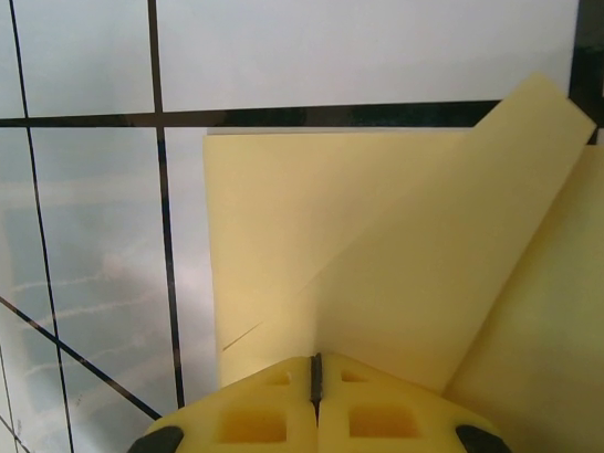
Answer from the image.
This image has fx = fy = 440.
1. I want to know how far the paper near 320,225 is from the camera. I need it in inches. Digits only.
3.5
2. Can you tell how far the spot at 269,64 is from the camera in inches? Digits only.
3.5
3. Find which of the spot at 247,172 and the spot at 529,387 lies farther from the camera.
spot at 247,172
